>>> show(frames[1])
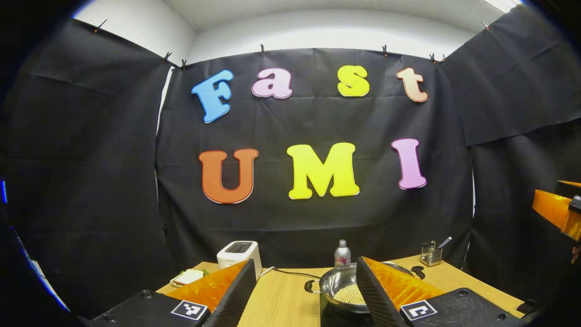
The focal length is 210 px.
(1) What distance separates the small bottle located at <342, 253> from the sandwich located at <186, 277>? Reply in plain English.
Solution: Straight-line distance, the small bottle located at <342, 253> to the sandwich located at <186, 277>: 58.5cm.
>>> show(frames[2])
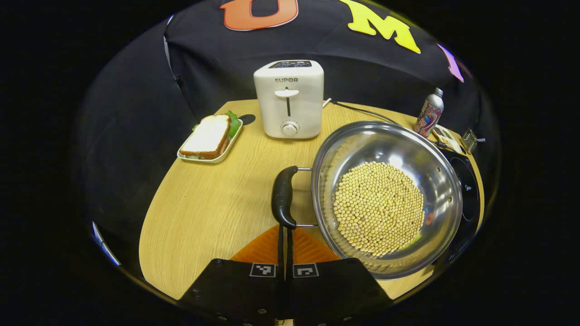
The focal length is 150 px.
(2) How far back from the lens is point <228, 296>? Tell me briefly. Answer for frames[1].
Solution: The range from the camera to point <228, 296> is 8.2cm.
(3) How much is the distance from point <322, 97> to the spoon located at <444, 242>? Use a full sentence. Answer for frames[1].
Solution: The estimated distance from the spoon located at <444, 242> to point <322, 97> is 99.3cm.
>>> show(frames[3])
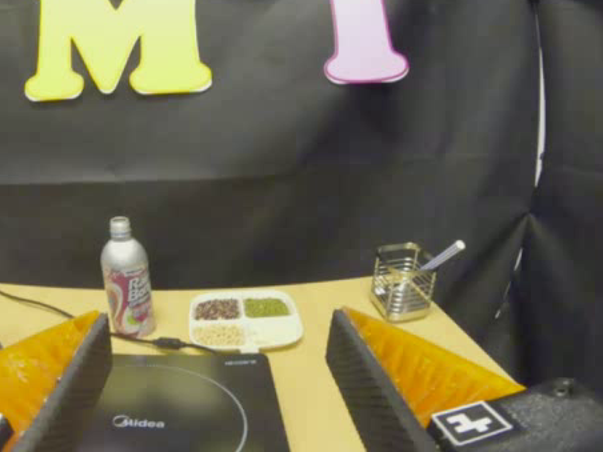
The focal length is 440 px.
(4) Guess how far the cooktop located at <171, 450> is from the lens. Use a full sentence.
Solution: The camera sees the cooktop located at <171, 450> at a depth of 32.7cm.
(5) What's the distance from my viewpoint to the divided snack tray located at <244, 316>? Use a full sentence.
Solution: Relative to the camera, the divided snack tray located at <244, 316> sits at a depth of 62.5cm.
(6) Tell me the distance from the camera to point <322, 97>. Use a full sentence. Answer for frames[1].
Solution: From where the picture was taken, point <322, 97> is about 104.8cm away.
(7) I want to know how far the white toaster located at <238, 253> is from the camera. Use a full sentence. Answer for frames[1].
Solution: The white toaster located at <238, 253> is at a depth of 63.1cm.
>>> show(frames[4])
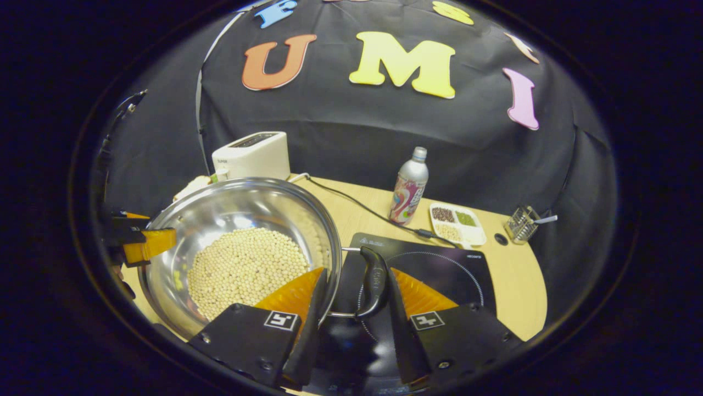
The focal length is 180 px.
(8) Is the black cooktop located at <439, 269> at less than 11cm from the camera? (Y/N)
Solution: N
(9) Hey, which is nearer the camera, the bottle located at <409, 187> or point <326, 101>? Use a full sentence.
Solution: The nearer to the camera, of the bottle located at <409, 187> and point <326, 101>, is the bottle located at <409, 187>.
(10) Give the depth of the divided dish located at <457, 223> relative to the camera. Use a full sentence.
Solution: The divided dish located at <457, 223> has a depth from the camera of 40.9cm.
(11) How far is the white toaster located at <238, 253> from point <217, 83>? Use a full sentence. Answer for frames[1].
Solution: The distance separating the white toaster located at <238, 253> and point <217, 83> is roughly 106.3cm.
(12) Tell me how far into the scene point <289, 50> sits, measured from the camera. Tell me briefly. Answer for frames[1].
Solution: Point <289, 50> appears at a camera distance of 113.6cm.
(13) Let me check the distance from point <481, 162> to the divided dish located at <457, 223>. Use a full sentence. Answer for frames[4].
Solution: Measured in 3D, the distance from point <481, 162> to the divided dish located at <457, 223> is 31.9cm.
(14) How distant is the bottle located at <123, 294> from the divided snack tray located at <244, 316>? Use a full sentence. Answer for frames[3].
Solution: The actual distance between the divided snack tray located at <244, 316> and the bottle located at <123, 294> is close to 18.2cm.
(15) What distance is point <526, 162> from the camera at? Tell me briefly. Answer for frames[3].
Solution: The depth at point <526, 162> is 85.9cm.
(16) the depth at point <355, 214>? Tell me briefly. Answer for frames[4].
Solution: The camera is separated from point <355, 214> by 43.7cm.
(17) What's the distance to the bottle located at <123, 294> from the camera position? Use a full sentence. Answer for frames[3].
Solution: Judging by eye, the bottle located at <123, 294> is 53.8cm from the camera.
